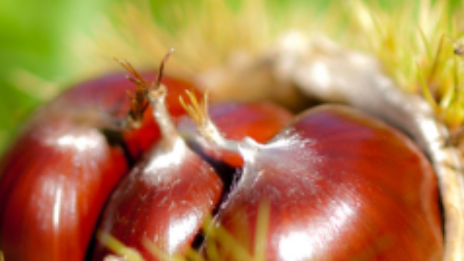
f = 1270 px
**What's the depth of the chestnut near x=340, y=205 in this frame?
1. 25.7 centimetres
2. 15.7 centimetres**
2

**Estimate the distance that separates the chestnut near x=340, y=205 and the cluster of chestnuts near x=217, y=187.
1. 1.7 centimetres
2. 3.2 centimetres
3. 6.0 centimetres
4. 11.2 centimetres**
1

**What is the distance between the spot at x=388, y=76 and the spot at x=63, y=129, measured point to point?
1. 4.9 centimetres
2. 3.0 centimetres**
1

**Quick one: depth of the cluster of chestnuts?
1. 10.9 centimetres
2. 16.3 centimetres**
2

